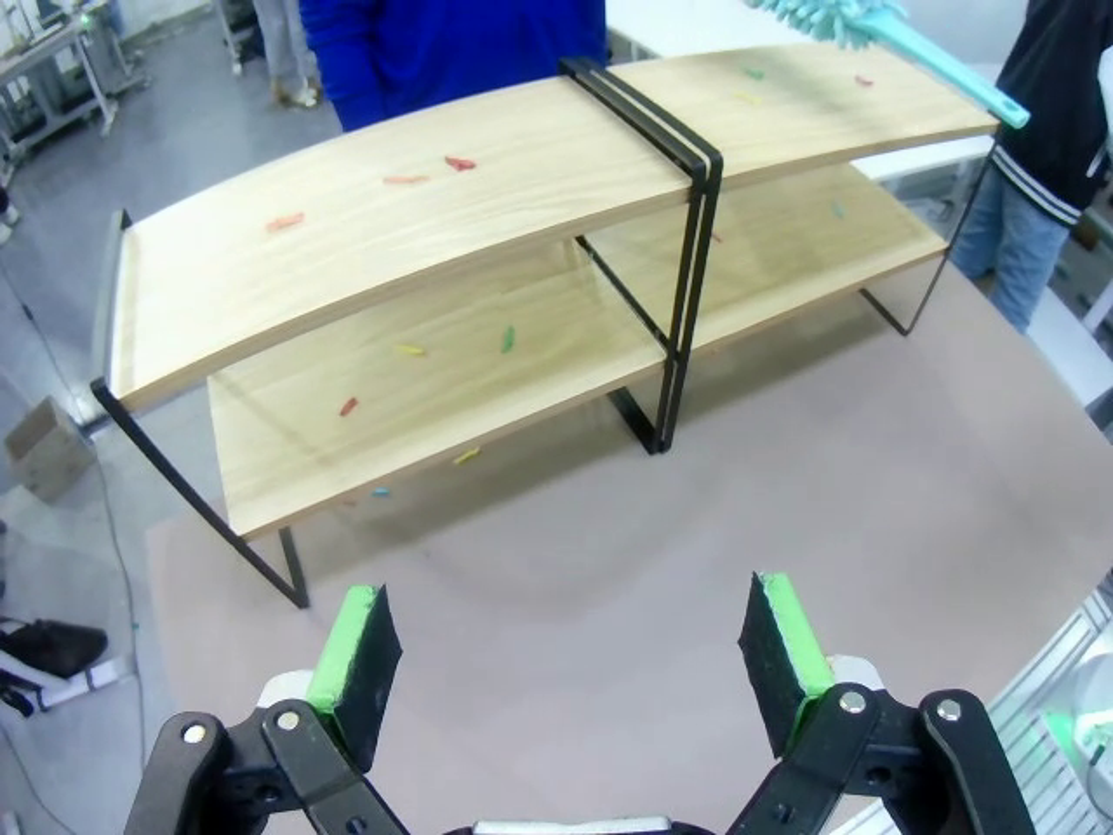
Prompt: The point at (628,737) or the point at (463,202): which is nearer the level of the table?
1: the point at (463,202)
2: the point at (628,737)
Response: 2

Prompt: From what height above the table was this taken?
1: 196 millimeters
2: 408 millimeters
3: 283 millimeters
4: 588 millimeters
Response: 4

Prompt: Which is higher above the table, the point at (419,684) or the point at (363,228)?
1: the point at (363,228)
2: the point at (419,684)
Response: 1

